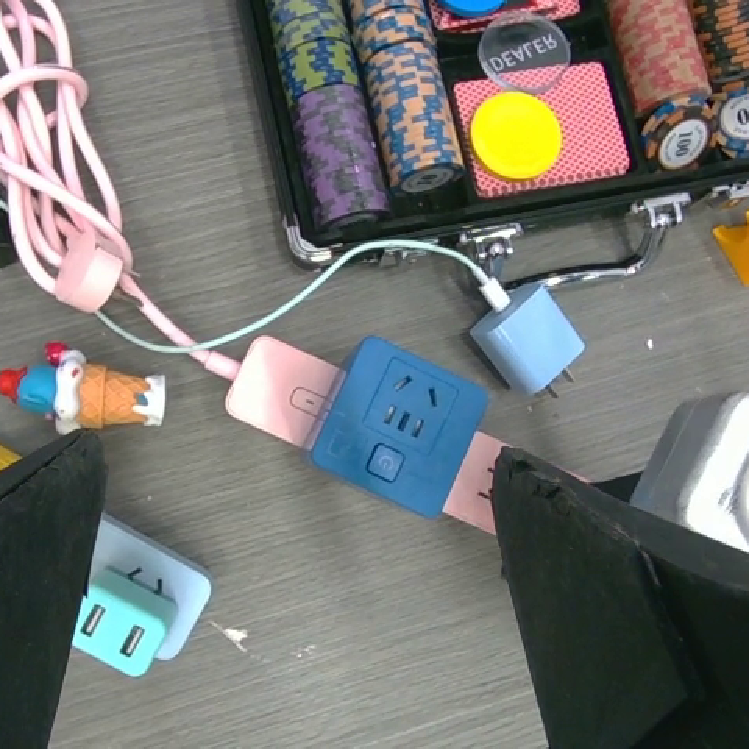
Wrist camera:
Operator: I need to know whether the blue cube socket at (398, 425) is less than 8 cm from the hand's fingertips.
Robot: no
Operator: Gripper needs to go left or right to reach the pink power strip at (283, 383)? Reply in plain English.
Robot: Left!
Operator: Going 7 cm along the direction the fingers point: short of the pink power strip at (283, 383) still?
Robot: yes
